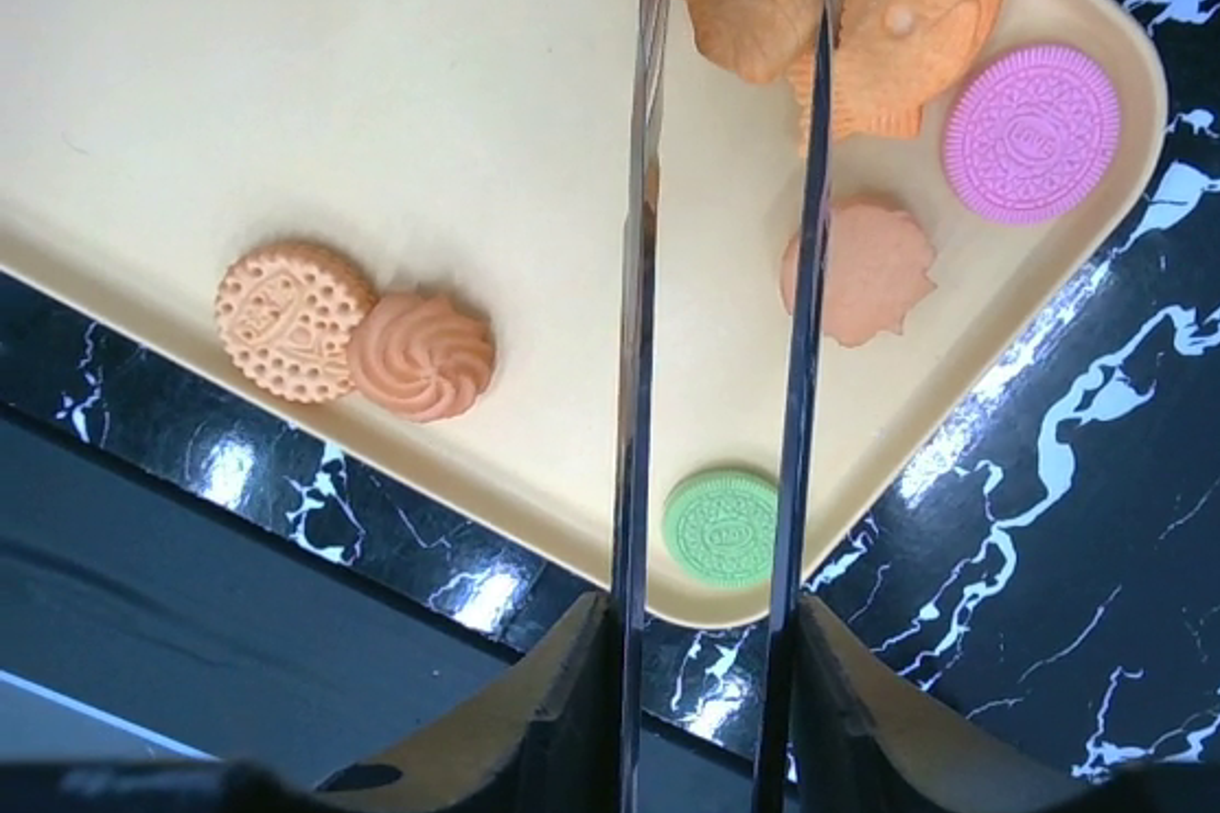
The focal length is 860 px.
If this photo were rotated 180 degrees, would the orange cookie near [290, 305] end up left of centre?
No
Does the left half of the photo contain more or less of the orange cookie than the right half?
More
